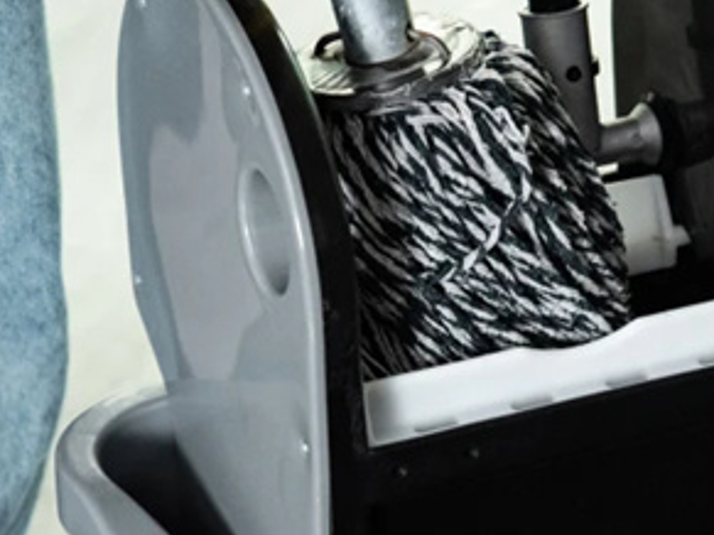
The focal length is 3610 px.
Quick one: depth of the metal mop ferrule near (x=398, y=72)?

73.2 inches

